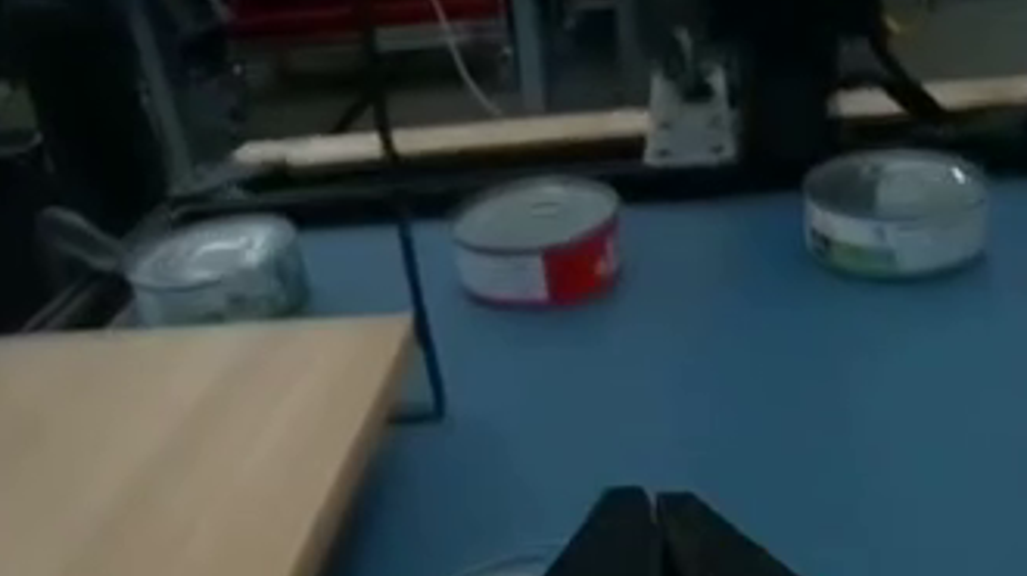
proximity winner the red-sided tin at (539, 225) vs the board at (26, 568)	The board
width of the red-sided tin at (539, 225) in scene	74mm
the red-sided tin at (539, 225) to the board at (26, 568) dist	267mm
